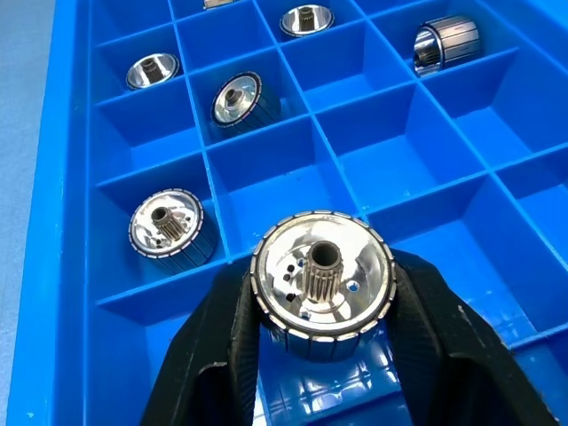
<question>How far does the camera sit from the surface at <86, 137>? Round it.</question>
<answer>Approximately 14 centimeters.</answer>
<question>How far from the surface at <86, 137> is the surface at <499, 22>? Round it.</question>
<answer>Approximately 19 centimeters.</answer>
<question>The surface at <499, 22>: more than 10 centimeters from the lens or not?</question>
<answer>Yes.</answer>
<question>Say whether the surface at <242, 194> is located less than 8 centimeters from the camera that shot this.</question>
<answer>No.</answer>
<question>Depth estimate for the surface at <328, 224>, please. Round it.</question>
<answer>Approximately 10 centimeters.</answer>
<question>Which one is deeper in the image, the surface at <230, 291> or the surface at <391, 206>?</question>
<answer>The surface at <391, 206>.</answer>
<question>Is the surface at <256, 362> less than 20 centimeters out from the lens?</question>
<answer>Yes.</answer>
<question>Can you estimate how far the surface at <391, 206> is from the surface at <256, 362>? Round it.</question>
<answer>Approximately 7 centimeters.</answer>
